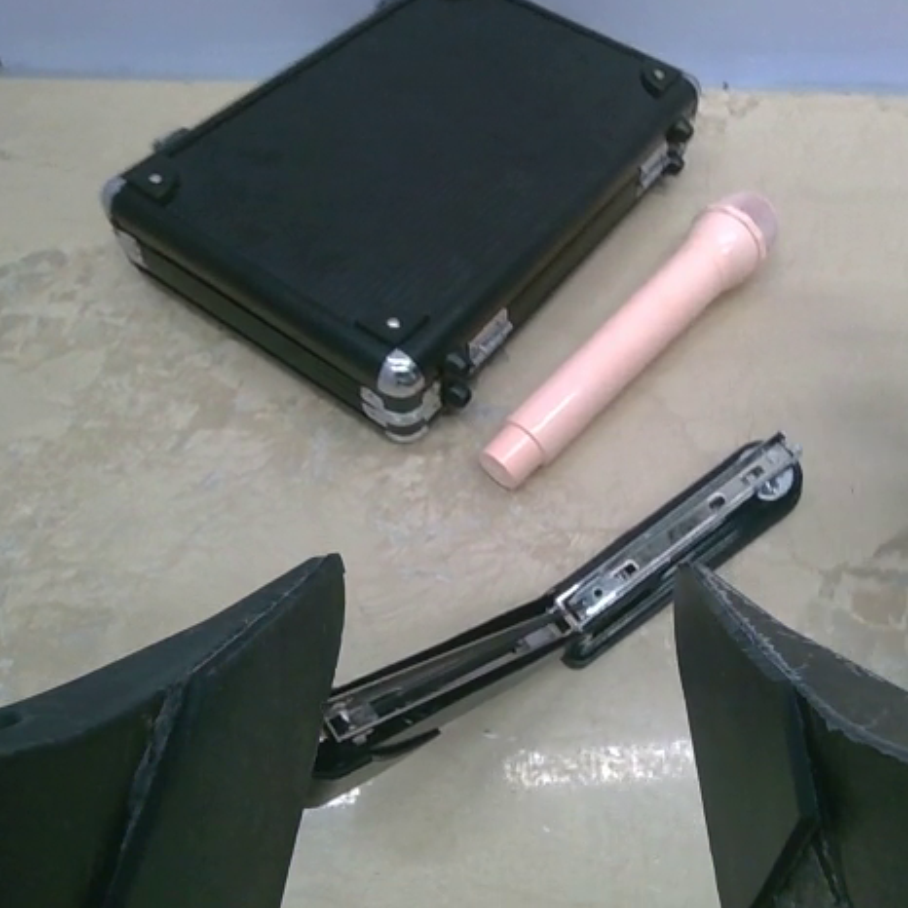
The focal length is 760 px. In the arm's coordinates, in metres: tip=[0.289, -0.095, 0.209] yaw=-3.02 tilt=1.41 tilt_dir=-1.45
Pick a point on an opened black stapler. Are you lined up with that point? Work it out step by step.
Opened black stapler: pixel (675, 548)
Where the gripper would land if lowered vertically: (501, 769)
Gap right in the image ≈ 0.074 m
Gap up in the image ≈ 0.089 m
Image right, in the arm's axes = (cos(yaw), sin(yaw)) = (cos(-3.02), sin(-3.02)) = (-0.993, -0.121)
Image up, in the arm's axes = (-sin(yaw), cos(yaw)) = (0.121, -0.993)
Move = gap right × image right + gap up × image up = 0.074 × (-0.993, -0.121) + 0.089 × (0.121, -0.993) = (-0.063, -0.097) m
Goal = tip + move = (0.289, -0.095) + (-0.063, -0.097) = (0.226, -0.192) m
Length of the move = √((-0.063)² + (-0.097)²) = 0.116 m
Lined up (within 0.02 m)? 0.116 ≥ 0.02, so no
